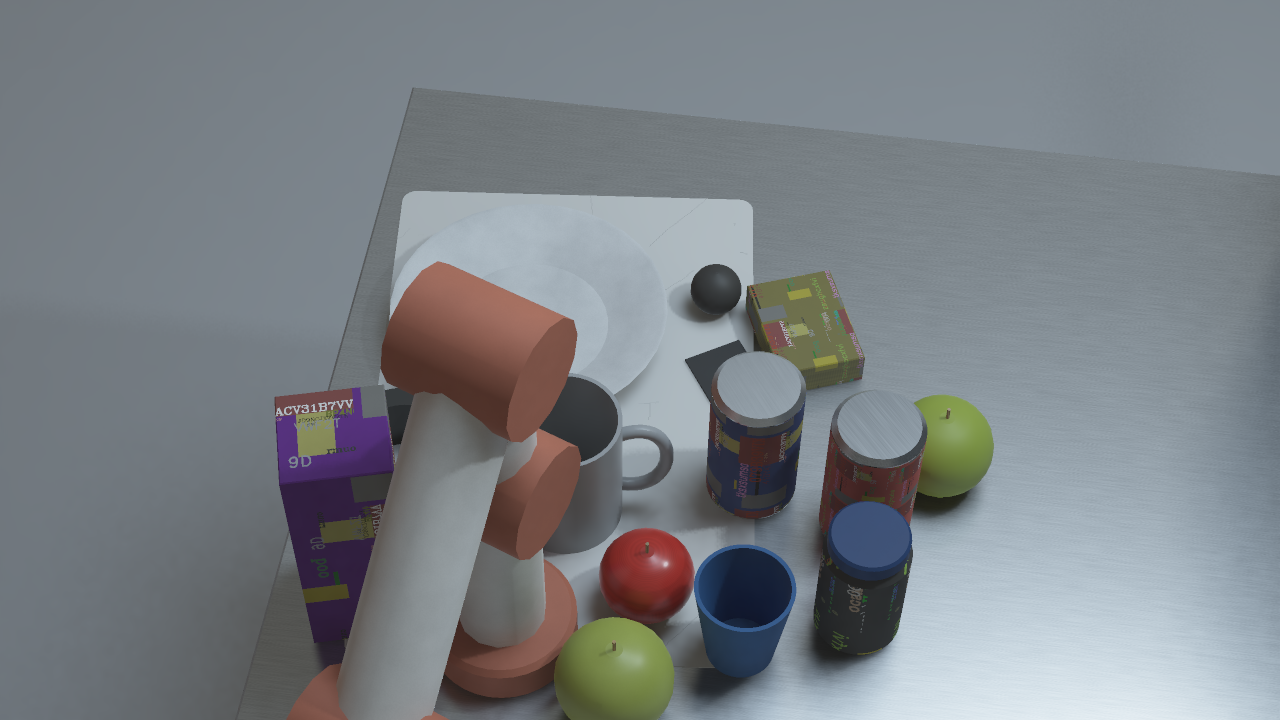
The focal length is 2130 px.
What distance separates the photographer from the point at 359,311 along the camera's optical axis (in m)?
1.67

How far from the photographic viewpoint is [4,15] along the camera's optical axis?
2811 mm

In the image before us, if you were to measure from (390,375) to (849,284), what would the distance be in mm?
562

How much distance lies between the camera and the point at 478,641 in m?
1.45

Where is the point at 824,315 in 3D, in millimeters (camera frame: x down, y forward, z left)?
(-34, 1637, -142)

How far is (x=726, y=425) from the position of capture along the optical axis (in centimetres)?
147.4

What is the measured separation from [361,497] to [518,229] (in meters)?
0.40

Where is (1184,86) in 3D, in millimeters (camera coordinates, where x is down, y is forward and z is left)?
(-352, 2747, -701)

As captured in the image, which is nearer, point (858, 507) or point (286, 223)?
point (858, 507)

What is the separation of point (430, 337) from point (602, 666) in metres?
0.30

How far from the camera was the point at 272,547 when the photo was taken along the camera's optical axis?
7.566 ft

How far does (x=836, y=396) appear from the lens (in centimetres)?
162.6

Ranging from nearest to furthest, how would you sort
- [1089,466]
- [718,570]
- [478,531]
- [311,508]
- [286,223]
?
[478,531]
[311,508]
[718,570]
[1089,466]
[286,223]

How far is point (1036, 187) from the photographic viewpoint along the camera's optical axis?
1.76m

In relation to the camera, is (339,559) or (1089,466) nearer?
(339,559)

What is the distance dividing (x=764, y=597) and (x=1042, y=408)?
11.53 inches

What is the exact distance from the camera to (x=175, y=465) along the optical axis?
93.36 inches
